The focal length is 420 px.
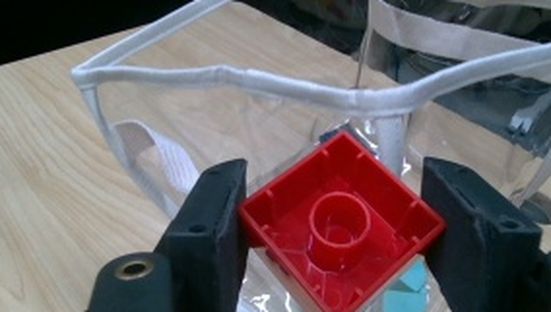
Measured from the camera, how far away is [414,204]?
0.298 ft

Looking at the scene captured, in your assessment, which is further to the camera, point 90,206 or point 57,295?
point 90,206

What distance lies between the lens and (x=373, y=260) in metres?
0.093

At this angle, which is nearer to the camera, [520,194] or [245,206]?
[245,206]

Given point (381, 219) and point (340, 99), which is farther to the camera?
point (340, 99)

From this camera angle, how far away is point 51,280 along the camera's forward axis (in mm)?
316

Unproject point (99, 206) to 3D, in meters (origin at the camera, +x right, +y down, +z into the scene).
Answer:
(-0.150, 0.043, 0.370)

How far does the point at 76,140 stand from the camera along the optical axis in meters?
0.430

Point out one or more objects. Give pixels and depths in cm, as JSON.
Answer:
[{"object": "red brick", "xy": [340, 223], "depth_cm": 10.1}]

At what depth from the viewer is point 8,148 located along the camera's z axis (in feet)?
1.364

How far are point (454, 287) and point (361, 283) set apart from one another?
0.019m

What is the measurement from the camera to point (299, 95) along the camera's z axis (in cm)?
17.7

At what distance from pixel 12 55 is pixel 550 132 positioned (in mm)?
1454

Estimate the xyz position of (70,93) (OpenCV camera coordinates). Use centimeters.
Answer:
(-22.9, -7.0, 48.7)

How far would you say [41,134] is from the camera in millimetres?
433

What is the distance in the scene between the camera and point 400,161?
162mm

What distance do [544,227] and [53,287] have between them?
421 mm

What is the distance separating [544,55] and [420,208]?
0.157m
